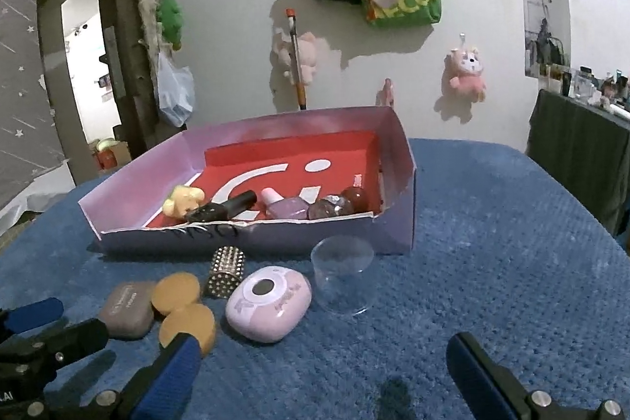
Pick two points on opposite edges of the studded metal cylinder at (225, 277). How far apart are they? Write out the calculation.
True span ~ 3.7 cm
Endpoints: (220, 298), (233, 246)
Apparent span = sqrt((233 - 220)**2 + (298 - 246)**2) = 54 px
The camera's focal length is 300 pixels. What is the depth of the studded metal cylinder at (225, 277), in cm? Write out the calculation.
Depth = focal length * true span / apparent span = 300 * 3.7 / 54 = 20.6 cm
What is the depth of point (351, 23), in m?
1.015
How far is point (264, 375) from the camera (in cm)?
14.7
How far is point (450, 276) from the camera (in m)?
0.189
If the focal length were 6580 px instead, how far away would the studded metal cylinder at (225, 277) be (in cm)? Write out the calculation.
Depth = focal length * true span / apparent span = 6580 * 3.7 / 54 = 450.9 cm
